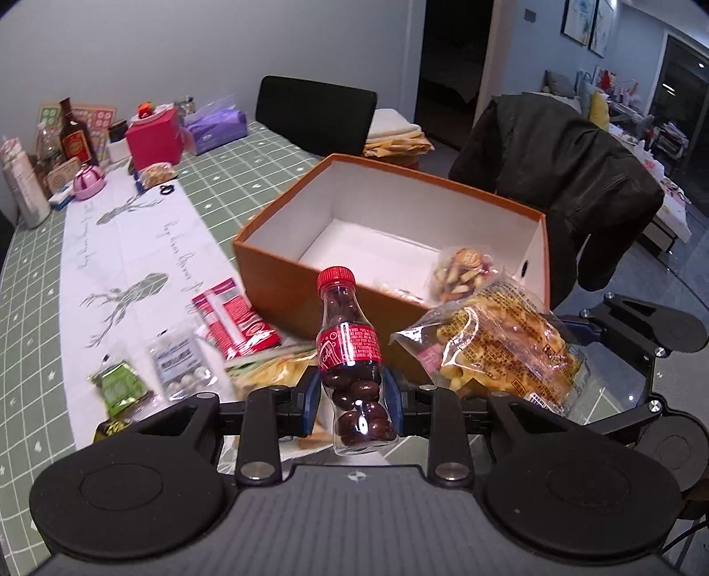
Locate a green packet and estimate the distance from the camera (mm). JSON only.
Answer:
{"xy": [120, 385], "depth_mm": 278}

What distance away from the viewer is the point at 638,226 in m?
0.535

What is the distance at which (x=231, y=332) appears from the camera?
13.28 inches

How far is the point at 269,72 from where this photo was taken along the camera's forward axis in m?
0.900

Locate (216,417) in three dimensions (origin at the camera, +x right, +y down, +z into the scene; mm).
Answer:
(-43, 37, 89)

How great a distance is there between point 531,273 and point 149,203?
2.184ft

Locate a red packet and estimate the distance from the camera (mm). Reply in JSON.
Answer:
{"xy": [234, 319], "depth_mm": 352}

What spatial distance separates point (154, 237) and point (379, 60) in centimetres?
116.9

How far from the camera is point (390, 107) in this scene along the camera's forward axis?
1325 millimetres

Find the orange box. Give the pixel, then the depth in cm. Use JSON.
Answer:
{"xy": [283, 261], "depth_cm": 27.9}

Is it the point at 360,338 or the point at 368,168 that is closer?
the point at 360,338

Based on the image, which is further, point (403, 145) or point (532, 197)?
point (403, 145)

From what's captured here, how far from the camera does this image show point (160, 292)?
397 mm

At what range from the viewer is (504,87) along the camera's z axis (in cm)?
181.5

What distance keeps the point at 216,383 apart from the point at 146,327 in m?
0.136

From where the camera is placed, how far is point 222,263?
17.20 inches

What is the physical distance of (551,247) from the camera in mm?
645

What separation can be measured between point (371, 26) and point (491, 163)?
0.779m

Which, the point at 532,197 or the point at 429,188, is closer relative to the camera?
the point at 429,188

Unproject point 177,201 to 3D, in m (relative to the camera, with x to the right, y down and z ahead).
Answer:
(-0.343, -0.180, 0.545)
